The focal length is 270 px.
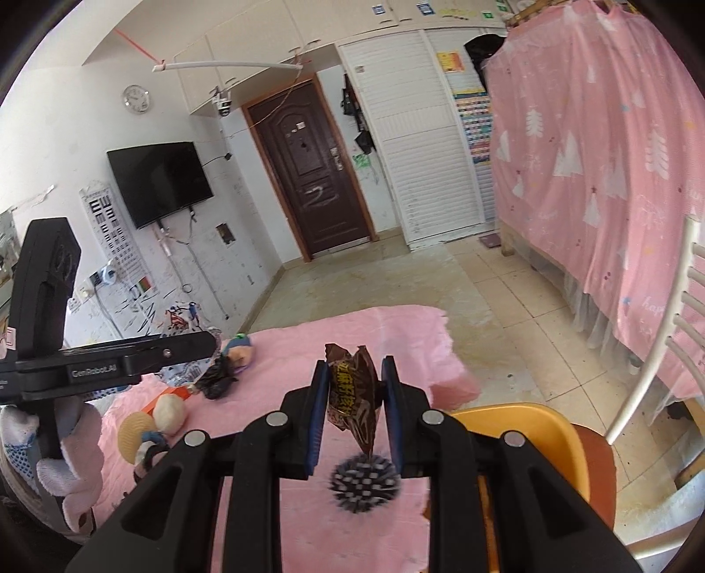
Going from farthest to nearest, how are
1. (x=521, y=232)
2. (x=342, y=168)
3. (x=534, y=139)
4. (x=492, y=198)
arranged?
(x=342, y=168) > (x=492, y=198) > (x=521, y=232) > (x=534, y=139)

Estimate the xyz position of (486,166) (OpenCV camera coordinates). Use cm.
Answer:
(118.8, -119.7, 199.6)

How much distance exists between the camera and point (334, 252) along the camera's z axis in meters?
3.121

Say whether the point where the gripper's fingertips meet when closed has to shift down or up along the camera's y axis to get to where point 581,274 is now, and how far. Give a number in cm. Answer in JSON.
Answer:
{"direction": "up", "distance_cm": 15.2}

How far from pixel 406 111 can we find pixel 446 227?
1.104m

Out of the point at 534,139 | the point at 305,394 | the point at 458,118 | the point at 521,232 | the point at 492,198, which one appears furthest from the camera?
the point at 492,198

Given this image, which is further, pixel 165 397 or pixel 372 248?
pixel 372 248

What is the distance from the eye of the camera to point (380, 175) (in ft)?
8.607

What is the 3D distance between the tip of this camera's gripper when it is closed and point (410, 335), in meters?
0.206

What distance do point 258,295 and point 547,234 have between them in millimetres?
2374

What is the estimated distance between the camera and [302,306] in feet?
7.326

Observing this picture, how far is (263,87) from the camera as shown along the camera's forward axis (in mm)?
1933

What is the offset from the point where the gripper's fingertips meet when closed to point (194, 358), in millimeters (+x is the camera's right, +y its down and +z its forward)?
(-105, 1, 24)

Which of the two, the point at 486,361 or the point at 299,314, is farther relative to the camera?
the point at 299,314

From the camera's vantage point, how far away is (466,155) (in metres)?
1.960

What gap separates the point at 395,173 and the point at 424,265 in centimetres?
82.9

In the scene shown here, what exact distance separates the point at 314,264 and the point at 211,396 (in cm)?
274.8

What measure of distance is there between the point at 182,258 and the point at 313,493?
6.095 ft

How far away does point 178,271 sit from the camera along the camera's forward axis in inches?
59.48

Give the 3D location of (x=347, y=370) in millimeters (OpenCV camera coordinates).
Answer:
(-2, 29, 108)

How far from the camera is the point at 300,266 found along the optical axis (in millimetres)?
3102

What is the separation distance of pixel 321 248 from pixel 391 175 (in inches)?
50.82

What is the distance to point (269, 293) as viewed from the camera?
266.7cm

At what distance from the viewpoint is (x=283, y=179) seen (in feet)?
8.950

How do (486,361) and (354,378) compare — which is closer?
(354,378)

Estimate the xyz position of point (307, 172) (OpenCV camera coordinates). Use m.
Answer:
(-0.508, -1.403, 2.704)

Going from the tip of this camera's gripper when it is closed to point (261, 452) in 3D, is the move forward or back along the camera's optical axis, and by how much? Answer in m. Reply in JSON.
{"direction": "back", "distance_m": 0.068}
